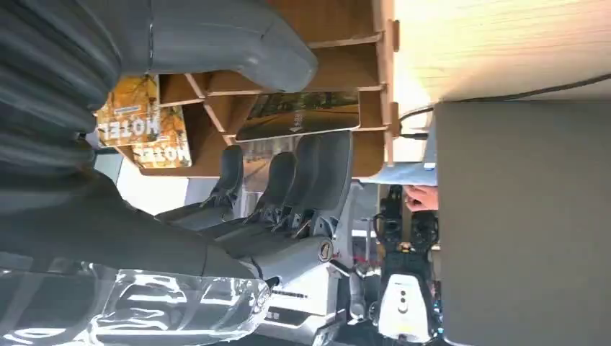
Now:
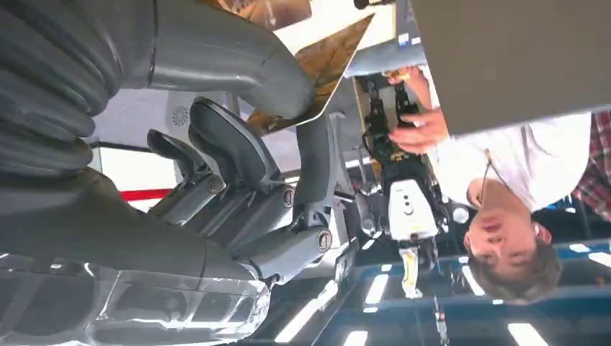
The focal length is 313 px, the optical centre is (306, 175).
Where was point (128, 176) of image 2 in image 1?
[141, 187]
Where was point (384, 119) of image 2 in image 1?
[400, 206]
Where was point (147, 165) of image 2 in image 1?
[162, 181]
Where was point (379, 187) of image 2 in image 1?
[377, 272]
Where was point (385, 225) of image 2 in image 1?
[375, 315]
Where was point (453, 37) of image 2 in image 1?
[471, 219]
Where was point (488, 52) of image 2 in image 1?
[504, 250]
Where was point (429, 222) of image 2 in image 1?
[422, 327]
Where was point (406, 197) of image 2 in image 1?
[403, 292]
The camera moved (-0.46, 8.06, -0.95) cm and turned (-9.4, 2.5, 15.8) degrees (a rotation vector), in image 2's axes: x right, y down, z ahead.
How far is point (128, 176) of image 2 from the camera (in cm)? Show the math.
Same point in image 1: (141, 187)
Lens distortion: small
Without the rotation = (141, 187) rotated by (9.4, -2.5, -15.8) degrees = (127, 183)
Disparity in y = 183 - 176 = 7 px, too small to triangulate
Depth by eye ~ 313.5 cm
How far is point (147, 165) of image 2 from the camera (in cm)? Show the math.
Same point in image 1: (162, 181)
Lens distortion: small
Without the rotation = (162, 181) rotated by (9.4, -2.5, -15.8) degrees = (145, 172)
Disparity in y = 172 - 165 = 7 px, too small to triangulate
Depth by eye ~ 337.2 cm
